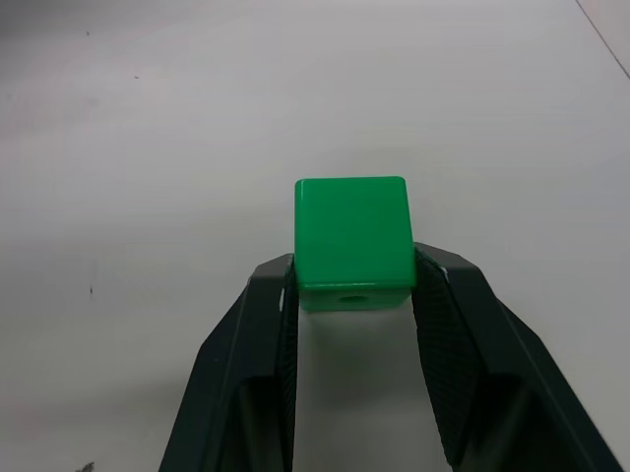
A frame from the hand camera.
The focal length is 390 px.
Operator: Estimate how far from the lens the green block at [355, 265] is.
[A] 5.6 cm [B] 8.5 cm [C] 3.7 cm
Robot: [B] 8.5 cm
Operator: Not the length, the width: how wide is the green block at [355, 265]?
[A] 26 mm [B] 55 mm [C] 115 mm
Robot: [A] 26 mm
